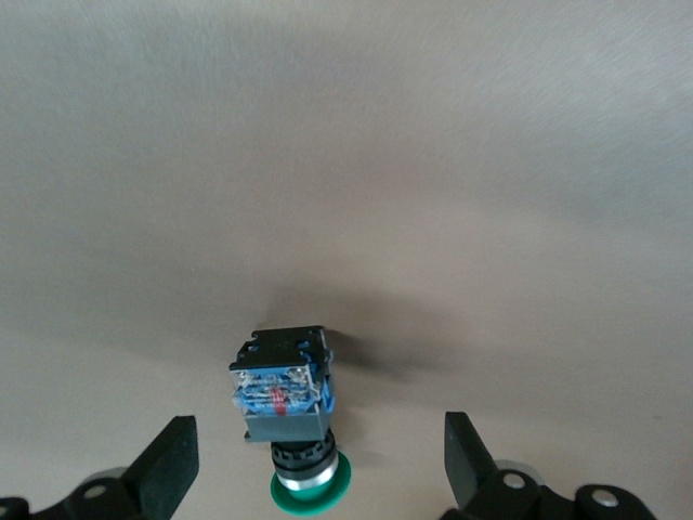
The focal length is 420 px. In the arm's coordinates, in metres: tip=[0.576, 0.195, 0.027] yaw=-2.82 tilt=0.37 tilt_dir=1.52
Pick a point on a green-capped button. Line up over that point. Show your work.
Green-capped button: pixel (287, 417)
Where the gripper would land: (328, 402)
Gap right in the picture ≈ -0.016 m
Gap up in the picture ≈ -0.003 m
Picture right, in the arm's axes = (cos(yaw), sin(yaw)) = (cos(-2.82), sin(-2.82)) = (-0.949, -0.316)
Picture up, in the arm's axes = (-sin(yaw), cos(yaw)) = (0.316, -0.949)
Move = gap right × picture right + gap up × picture up = -0.016 × (-0.949, -0.316) + (-0.003) × (0.316, -0.949) = (0.014, 0.008) m
Goal = tip + move = (0.576, 0.195) + (0.014, 0.008) = (0.590, 0.203) m
Distance to move = √(0.014² + 0.008²) = 0.016 m
Lined up to begin with (within 0.02 m)? 0.016 < 0.02, so yes
